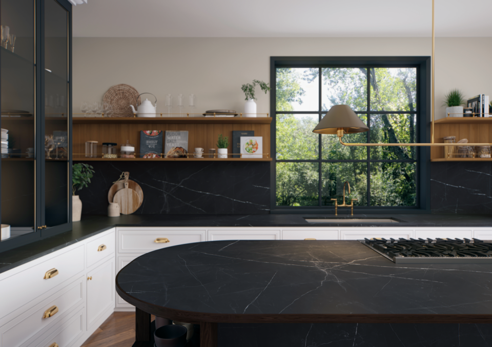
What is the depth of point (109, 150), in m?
3.12
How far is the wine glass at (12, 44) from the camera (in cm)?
177.8
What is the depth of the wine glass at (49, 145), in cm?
211.0
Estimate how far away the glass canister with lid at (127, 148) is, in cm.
306.1
